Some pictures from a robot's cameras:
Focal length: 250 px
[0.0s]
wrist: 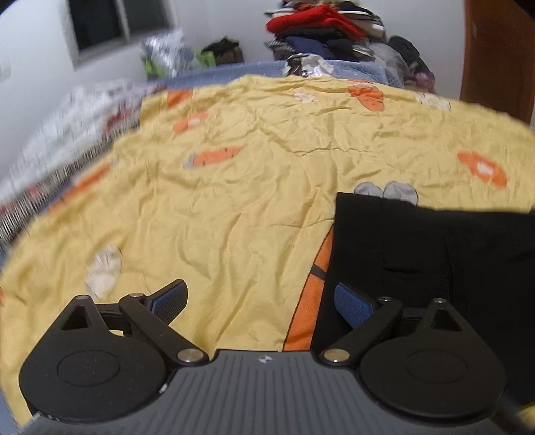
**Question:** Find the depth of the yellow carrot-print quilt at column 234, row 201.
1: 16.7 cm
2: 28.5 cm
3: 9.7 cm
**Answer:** 2

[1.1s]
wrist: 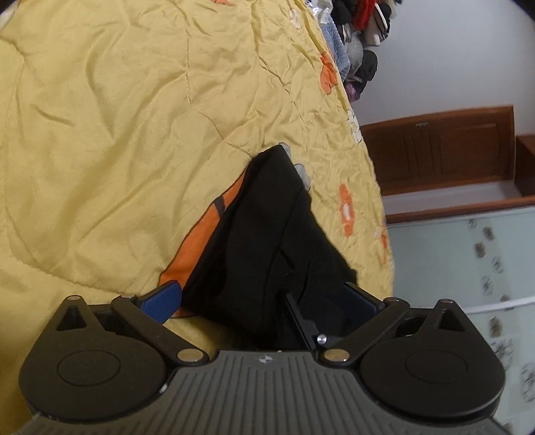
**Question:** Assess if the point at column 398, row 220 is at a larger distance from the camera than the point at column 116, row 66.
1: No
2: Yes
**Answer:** 2

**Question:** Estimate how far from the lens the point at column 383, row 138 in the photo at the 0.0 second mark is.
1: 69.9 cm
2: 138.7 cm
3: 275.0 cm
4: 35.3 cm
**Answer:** 4

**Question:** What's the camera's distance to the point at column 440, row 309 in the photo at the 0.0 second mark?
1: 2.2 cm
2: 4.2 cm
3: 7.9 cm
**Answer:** 3

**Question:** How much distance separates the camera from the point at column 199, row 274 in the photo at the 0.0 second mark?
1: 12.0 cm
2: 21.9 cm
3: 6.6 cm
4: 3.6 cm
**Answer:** 2

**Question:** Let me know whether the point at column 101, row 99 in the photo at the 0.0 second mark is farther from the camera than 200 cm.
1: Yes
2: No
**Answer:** 2

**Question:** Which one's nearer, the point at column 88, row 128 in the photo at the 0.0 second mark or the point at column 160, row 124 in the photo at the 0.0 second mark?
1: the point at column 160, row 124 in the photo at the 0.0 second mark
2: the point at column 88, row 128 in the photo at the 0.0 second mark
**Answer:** 1

